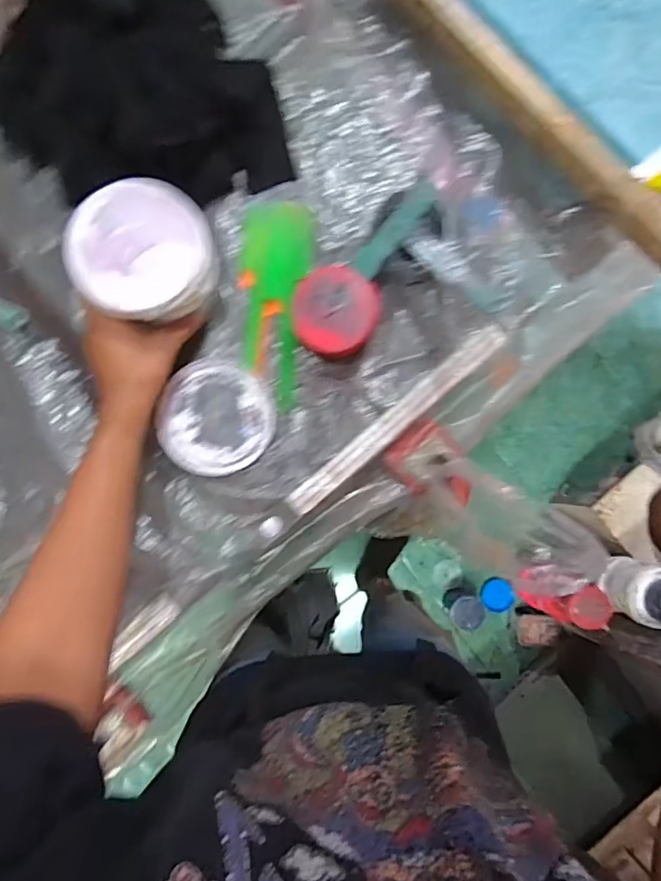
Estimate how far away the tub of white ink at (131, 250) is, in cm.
55.6
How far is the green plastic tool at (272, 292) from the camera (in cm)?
62.3
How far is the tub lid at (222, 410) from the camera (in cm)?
60.3
